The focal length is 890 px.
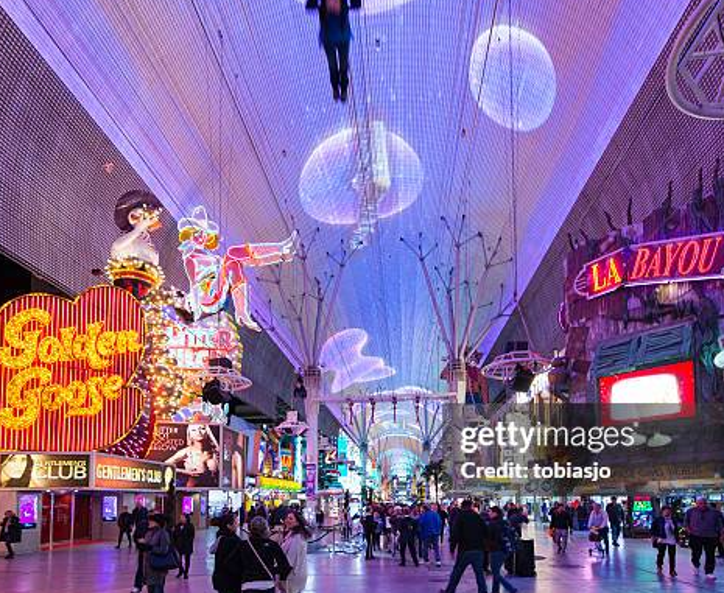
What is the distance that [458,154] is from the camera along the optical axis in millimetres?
47392

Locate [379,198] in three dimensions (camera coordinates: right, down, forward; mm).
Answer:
(1018, -5837, 53453)

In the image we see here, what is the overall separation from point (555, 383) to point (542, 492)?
21.1 meters

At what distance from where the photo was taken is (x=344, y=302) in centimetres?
7294

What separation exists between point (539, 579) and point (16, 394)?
12.3 meters

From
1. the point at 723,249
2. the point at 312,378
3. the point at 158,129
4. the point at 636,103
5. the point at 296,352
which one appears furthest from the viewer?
the point at 296,352

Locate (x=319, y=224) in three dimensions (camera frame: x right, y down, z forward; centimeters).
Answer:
(-249, -424, 5311)

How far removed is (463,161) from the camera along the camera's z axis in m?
47.8

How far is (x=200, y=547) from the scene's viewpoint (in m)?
31.5

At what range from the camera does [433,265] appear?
64.6 m

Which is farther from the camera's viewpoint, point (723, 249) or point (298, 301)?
point (298, 301)

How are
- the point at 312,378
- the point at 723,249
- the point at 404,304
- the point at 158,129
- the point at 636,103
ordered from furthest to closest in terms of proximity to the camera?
the point at 404,304, the point at 312,378, the point at 158,129, the point at 636,103, the point at 723,249

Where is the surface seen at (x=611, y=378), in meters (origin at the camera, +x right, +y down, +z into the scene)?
(8.68, 2.88, 31.16)

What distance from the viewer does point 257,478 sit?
53.9m

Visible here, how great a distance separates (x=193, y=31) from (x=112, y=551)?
18.2 m

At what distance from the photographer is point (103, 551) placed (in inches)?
1131

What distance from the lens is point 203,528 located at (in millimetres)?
47246

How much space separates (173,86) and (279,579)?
27393 millimetres

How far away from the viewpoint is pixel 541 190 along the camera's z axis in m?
44.4

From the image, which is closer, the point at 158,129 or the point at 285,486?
the point at 158,129

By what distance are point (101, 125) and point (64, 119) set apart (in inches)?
101

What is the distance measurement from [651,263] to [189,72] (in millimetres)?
18058
